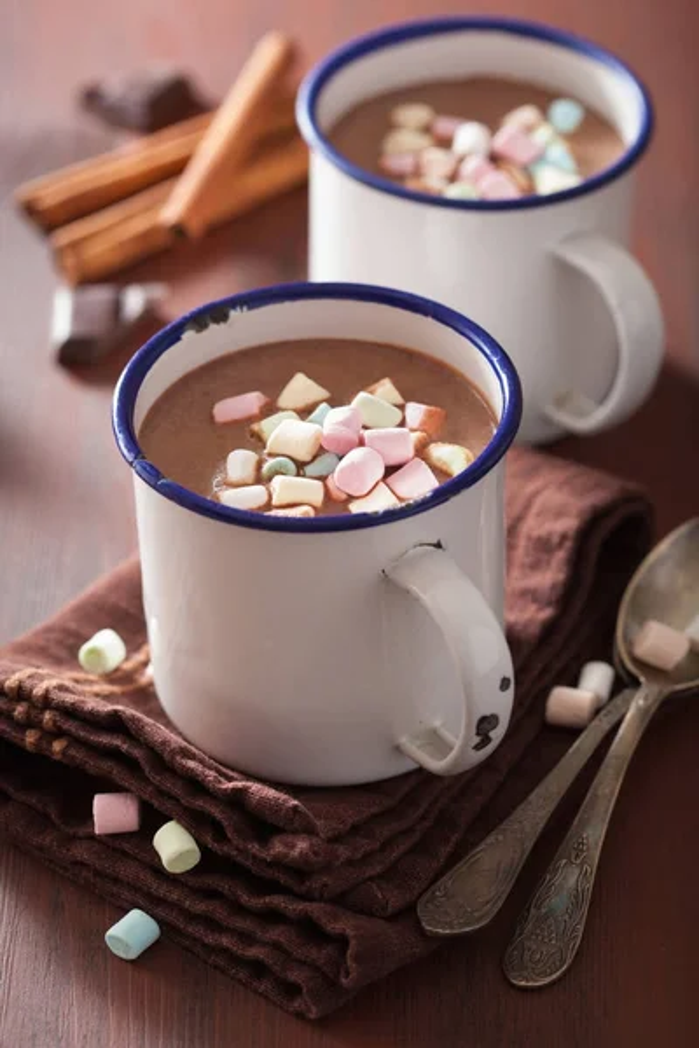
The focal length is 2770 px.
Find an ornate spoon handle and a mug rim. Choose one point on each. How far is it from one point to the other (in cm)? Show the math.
Ornate spoon handle: at (577, 863), depth ≈ 54.5 cm
Mug rim: at (294, 296), depth ≈ 57.6 cm
Difference across the image ≈ 12.7 cm
Depth difference = 57.6 - 54.5 = 3.1 cm
Distance = √(difference across the image² + depth difference²) = √(12.7² + 3.1²) = 13.1 cm
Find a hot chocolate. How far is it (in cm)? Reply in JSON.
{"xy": [317, 427], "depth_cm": 55.7}
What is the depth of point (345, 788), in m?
0.556
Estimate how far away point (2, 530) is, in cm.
63.2
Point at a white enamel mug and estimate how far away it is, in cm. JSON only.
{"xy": [327, 584], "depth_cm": 52.5}
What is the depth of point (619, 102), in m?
0.666
